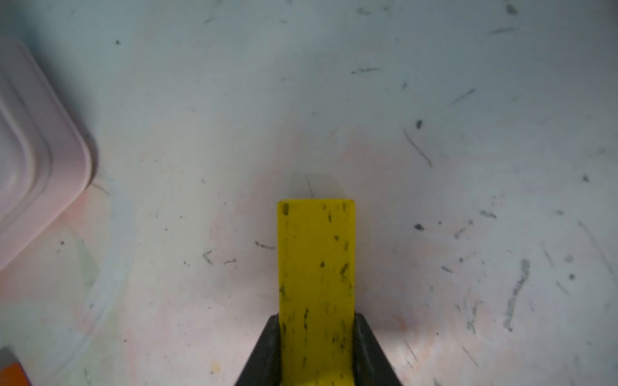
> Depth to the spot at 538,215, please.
8.3cm
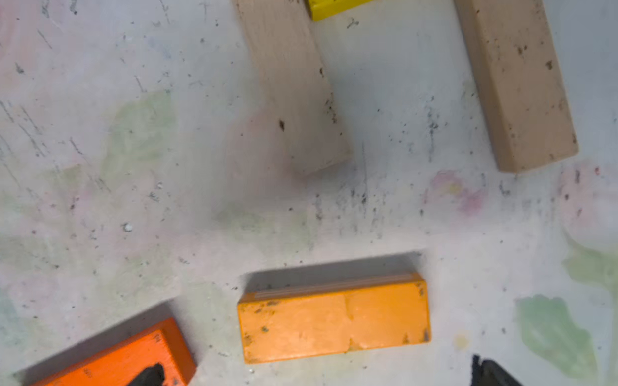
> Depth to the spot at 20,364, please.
17.5cm
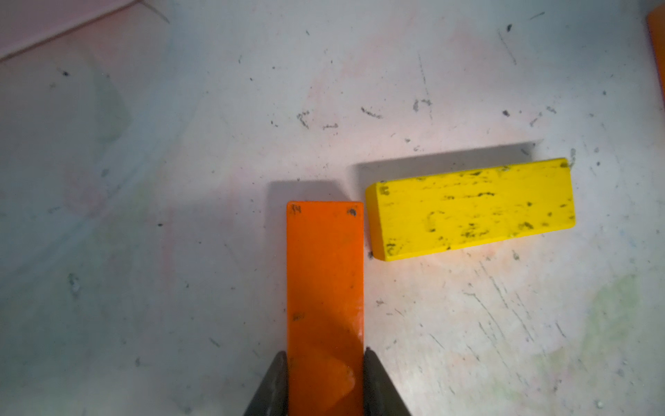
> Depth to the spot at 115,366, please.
8.7cm
